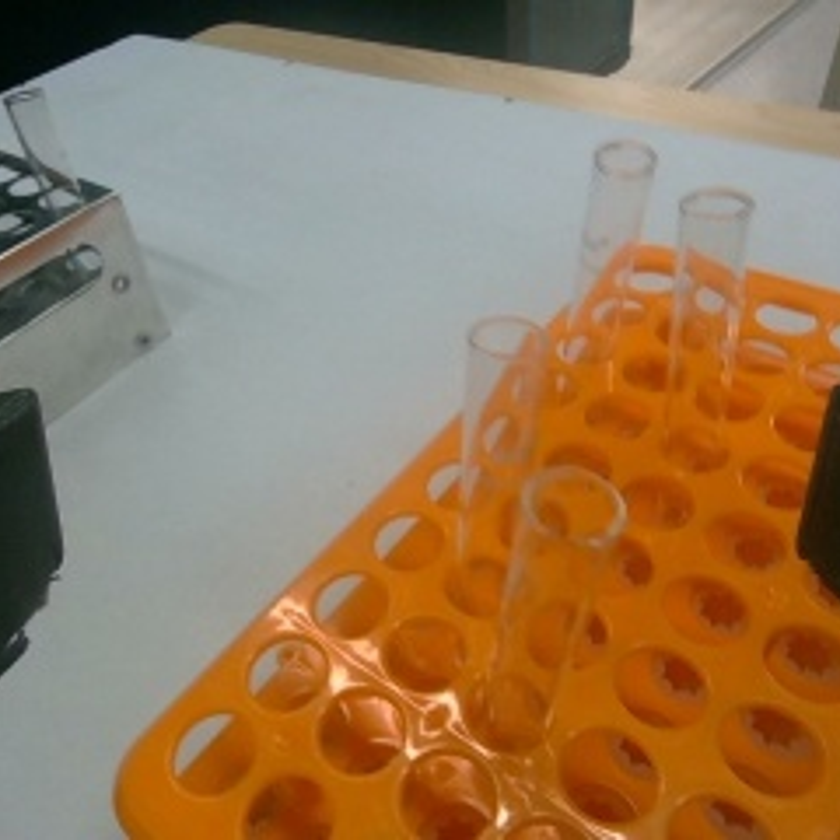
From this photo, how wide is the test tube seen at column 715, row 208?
15 mm
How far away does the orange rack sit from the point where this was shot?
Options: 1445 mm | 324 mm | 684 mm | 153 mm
153 mm
